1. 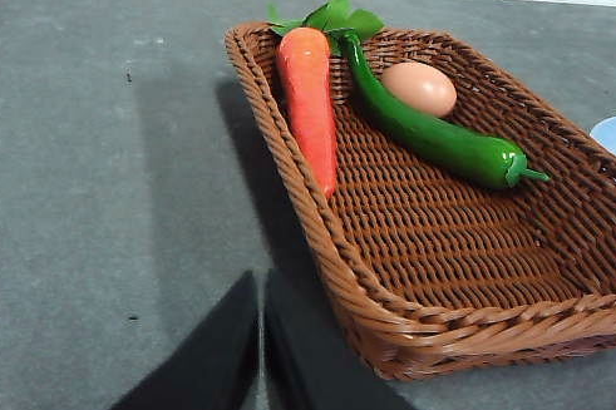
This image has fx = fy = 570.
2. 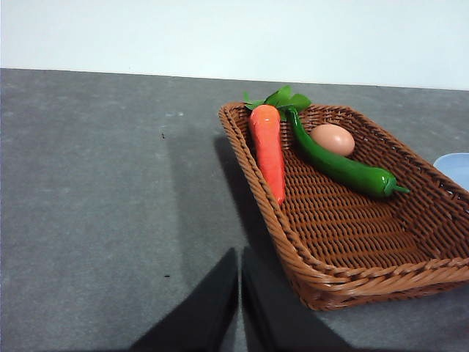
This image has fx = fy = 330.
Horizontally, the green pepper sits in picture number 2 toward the right.
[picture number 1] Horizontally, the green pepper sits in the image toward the right.
